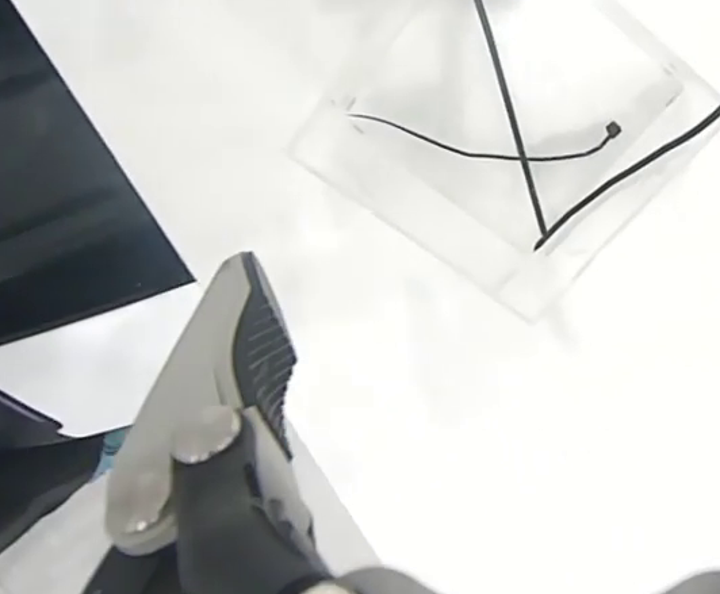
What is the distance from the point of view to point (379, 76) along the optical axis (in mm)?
206

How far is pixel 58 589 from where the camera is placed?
5.039 ft

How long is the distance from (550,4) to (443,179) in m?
0.072

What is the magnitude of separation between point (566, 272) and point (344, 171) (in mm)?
91

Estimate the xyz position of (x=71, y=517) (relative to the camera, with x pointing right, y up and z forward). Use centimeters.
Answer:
(-49.2, -39.1, 143.1)

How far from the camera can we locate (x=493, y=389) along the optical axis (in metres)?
0.258

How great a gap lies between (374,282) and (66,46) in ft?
0.416

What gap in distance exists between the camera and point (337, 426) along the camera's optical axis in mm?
285

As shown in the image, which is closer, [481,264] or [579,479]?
[481,264]

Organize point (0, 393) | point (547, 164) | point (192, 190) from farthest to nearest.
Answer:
point (0, 393) > point (192, 190) > point (547, 164)

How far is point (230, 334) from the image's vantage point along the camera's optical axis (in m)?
0.107

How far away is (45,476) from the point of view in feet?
3.140

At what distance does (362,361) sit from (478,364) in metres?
0.048

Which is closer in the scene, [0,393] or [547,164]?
[547,164]

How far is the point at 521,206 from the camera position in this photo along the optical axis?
0.707 feet

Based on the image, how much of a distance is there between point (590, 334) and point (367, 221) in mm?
99

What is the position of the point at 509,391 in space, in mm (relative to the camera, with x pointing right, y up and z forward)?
(64, -40, 257)

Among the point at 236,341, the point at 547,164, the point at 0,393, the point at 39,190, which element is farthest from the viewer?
the point at 0,393

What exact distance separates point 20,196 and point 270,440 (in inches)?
24.81

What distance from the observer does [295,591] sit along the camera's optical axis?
73mm

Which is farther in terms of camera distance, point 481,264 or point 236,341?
point 481,264

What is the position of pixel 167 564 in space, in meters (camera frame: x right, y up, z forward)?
(-0.022, -0.033, 0.095)

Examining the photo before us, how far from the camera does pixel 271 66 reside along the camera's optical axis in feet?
0.704
